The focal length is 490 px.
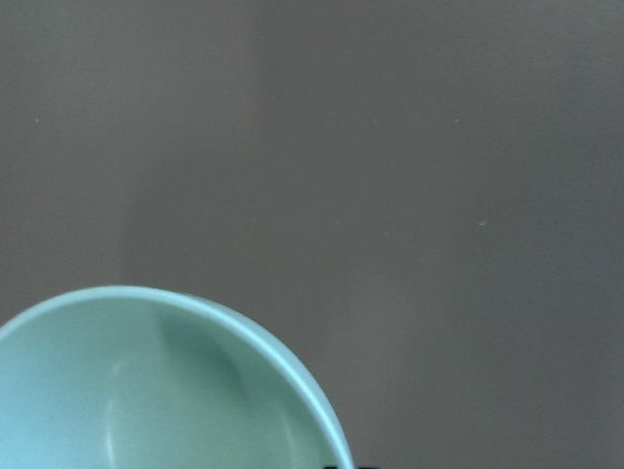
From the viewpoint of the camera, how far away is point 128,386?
20.0 cm

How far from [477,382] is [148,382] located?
15.9 cm

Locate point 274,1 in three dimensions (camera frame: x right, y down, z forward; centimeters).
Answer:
(-2.3, -14.3, 29.8)

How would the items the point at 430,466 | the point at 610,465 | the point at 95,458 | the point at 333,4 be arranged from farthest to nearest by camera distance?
the point at 333,4 > the point at 430,466 > the point at 610,465 > the point at 95,458

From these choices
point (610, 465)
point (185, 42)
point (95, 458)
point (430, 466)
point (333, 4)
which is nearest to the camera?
point (95, 458)

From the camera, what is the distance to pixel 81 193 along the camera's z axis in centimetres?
34.2

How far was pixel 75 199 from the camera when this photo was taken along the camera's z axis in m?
0.343

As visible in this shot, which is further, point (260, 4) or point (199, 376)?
point (260, 4)

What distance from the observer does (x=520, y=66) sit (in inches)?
9.79

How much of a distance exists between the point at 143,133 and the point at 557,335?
0.903 feet

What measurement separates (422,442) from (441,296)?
7.7 centimetres

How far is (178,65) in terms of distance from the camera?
320mm

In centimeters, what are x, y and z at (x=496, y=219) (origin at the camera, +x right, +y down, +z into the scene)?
(9.4, -0.8, 24.9)

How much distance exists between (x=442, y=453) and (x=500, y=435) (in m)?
0.031

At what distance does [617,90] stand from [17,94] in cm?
39.7

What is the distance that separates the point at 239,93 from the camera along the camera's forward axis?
30.3 centimetres

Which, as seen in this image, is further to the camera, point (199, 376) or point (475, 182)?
point (475, 182)

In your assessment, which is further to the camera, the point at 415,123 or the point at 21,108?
the point at 21,108

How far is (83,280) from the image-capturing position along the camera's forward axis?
0.337 m

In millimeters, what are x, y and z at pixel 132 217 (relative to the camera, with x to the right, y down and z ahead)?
(-121, -11, 326)

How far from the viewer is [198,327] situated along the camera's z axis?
19.8 centimetres

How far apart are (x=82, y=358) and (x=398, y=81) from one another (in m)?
0.208

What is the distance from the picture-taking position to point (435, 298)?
0.258 meters
